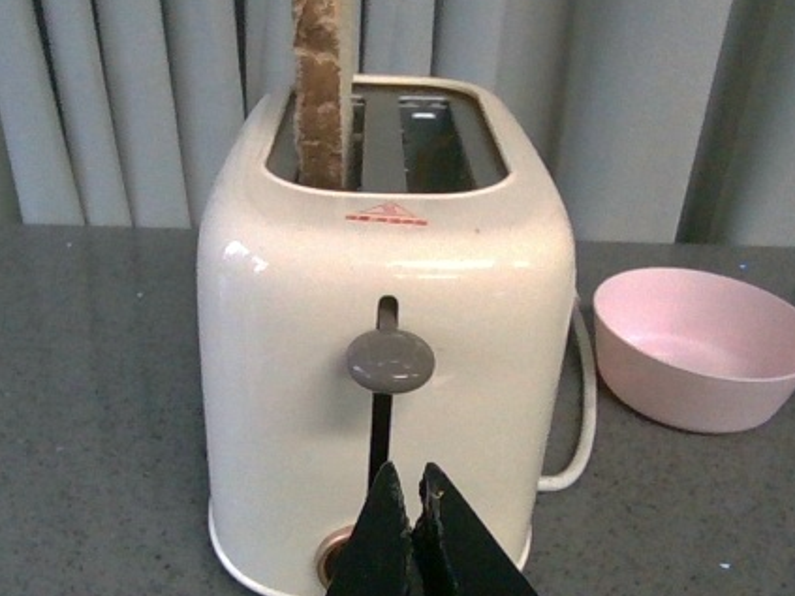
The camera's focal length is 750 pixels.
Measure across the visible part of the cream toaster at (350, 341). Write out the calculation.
True size ≈ 11.3 cm
Endpoints: (200, 341), (564, 341)
Apparent size = 564 − 200 = 364 px
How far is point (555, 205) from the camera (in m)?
0.235
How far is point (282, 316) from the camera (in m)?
0.216
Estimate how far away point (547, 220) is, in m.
0.224
